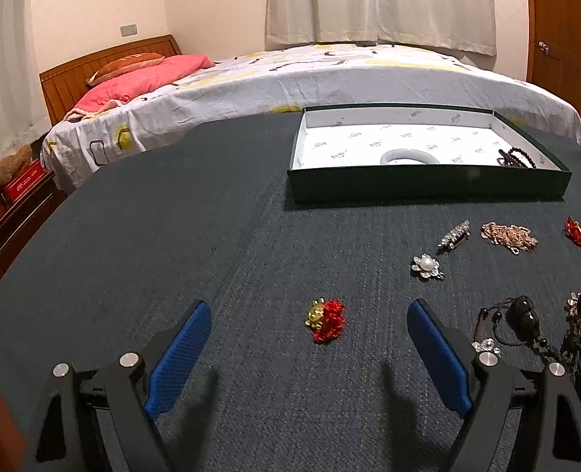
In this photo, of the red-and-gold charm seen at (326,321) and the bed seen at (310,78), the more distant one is the bed.
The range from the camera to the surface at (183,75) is 121.5 cm.
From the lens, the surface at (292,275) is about 18.8 cm away.
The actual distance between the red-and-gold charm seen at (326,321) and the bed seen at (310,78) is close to 57.3 cm.
